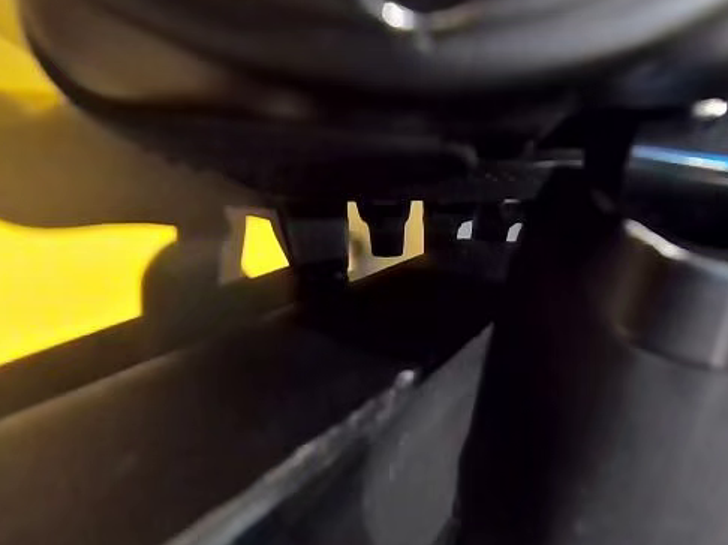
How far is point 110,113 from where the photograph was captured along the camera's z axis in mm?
66

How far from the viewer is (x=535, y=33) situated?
1.76 inches

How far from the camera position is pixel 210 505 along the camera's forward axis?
73mm

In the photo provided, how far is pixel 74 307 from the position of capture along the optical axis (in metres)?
0.10

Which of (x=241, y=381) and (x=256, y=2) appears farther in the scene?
(x=241, y=381)

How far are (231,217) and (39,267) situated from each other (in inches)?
1.76

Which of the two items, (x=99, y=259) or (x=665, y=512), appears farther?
(x=99, y=259)

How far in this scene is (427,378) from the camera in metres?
0.09

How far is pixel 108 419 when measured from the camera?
0.302 ft

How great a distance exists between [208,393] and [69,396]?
2.9cm

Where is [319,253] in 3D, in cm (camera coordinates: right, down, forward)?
(-1.3, -0.5, 13.2)

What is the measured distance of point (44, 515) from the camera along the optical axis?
7.2 cm

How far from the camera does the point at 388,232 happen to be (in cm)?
14.2

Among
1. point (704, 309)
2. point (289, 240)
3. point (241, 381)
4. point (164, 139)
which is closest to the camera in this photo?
point (704, 309)

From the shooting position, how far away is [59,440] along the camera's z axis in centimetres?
8.7

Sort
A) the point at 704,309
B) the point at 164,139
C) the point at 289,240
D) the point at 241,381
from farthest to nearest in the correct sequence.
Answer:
the point at 289,240 > the point at 241,381 > the point at 164,139 > the point at 704,309

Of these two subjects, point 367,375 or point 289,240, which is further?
point 289,240

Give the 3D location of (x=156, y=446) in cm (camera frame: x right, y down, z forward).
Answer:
(-3.9, 3.3, 8.7)

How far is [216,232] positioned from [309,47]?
85mm

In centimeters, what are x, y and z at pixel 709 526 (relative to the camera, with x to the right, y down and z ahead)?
(4.0, 2.9, 4.6)

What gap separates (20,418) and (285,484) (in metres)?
0.05

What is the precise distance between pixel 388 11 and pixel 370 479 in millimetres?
90

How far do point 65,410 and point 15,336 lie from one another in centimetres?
1.8
